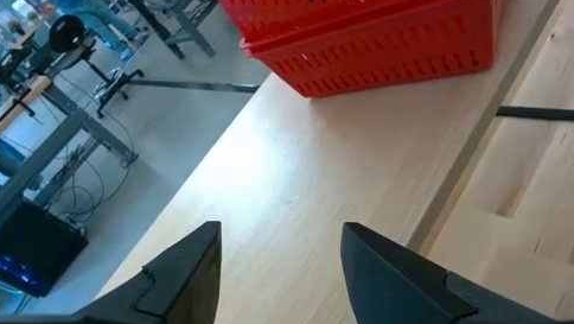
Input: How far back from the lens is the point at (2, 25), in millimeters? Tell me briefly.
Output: The depth of the point at (2, 25) is 3351 mm.
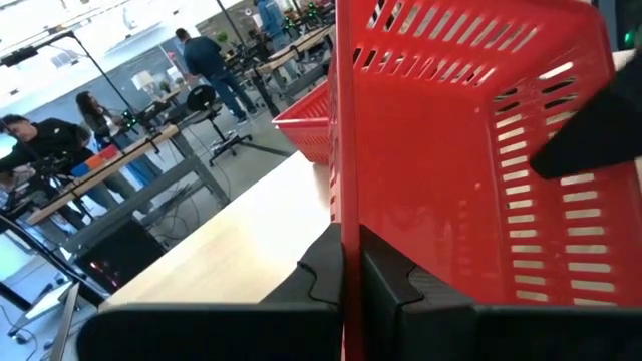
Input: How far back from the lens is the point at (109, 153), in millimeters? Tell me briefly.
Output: The depth of the point at (109, 153) is 2540 mm.
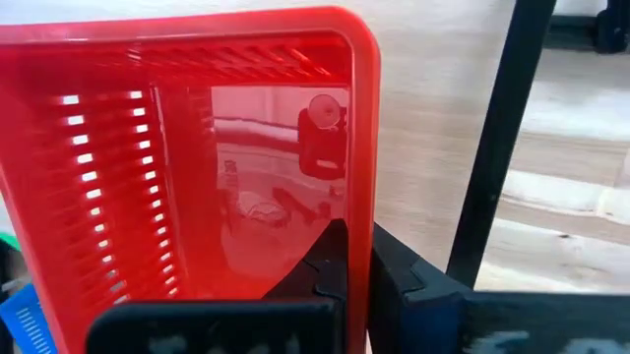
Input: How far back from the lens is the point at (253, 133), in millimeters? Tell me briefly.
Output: The depth of the point at (253, 133) is 157 mm.
